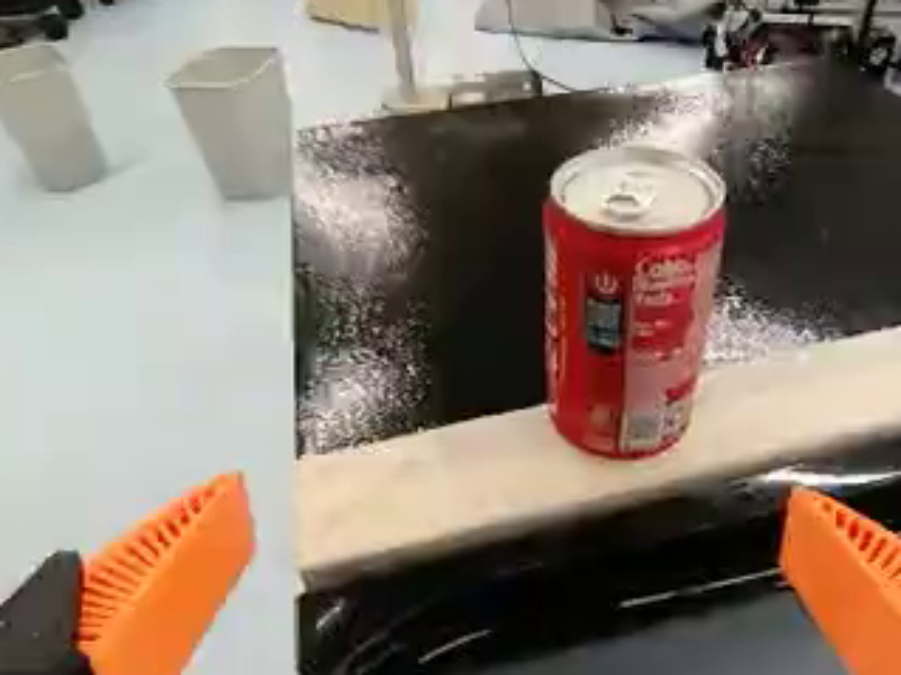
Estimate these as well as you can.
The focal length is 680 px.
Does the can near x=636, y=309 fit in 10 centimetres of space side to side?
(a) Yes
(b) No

a

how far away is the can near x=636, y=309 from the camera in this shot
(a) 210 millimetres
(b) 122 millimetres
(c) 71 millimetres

a

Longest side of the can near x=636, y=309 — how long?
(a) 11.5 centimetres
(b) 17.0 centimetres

a

